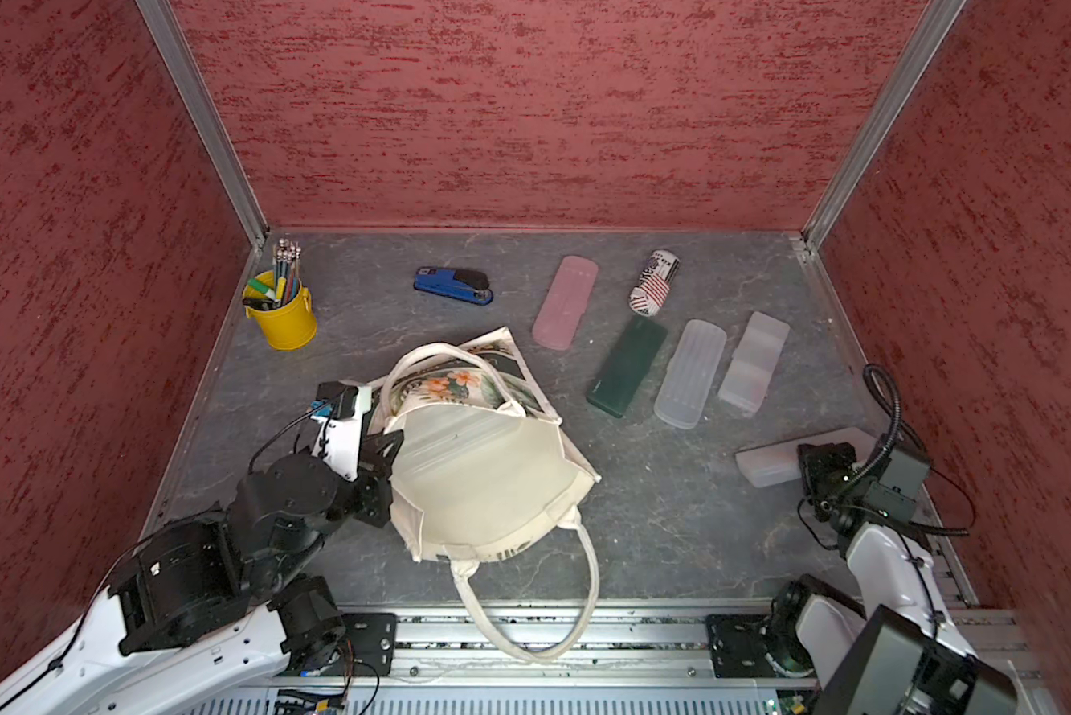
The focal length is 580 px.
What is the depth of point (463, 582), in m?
0.705
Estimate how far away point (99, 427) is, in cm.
79.0
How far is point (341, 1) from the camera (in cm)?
88.2
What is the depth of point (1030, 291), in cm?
75.6
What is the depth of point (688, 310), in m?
1.117
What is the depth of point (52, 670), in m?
0.440
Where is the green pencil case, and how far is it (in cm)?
(629, 363), 103.3 cm
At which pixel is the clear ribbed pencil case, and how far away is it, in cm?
(692, 369), 101.7 cm
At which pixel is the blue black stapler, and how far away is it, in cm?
(459, 282), 109.9 cm
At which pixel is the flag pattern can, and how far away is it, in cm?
(646, 297), 108.8 cm
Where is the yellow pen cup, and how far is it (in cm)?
(276, 296), 98.7 cm
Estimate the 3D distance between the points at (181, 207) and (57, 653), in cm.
70.6
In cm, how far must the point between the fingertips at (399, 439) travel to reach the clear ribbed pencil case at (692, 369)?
56.6
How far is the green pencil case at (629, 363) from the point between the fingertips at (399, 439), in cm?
49.9
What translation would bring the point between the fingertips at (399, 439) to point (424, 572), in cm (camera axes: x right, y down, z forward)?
0.7, 22.5, 14.8
